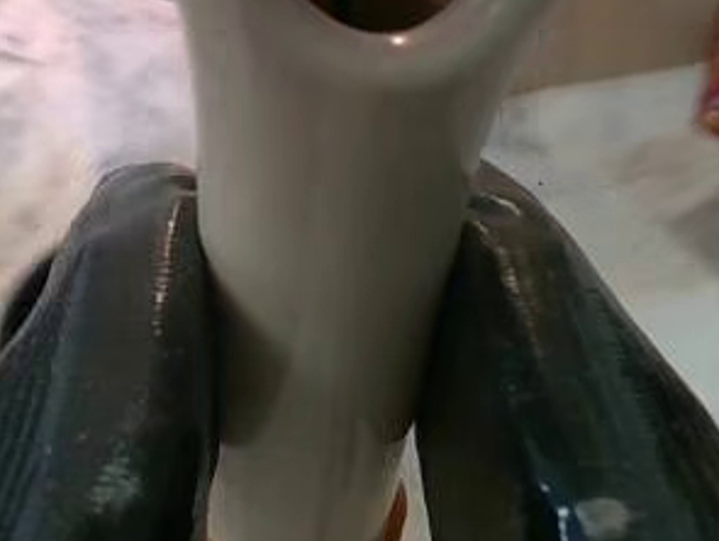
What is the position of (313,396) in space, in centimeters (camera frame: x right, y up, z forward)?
(-0.4, -1.0, 8.3)

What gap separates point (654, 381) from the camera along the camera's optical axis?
0.069 meters

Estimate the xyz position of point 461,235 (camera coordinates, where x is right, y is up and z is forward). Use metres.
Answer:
(0.008, 0.003, 0.079)

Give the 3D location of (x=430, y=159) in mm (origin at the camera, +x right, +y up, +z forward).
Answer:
(5, 7, 67)

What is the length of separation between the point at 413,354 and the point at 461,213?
1.4cm

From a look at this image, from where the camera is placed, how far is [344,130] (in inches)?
2.49

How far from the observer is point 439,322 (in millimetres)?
82

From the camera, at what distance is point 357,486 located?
0.314 ft

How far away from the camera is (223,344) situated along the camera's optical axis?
81 mm

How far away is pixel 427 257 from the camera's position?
74 millimetres

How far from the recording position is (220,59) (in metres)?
0.062

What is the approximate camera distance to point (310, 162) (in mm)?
65

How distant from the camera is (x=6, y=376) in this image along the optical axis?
6.8cm
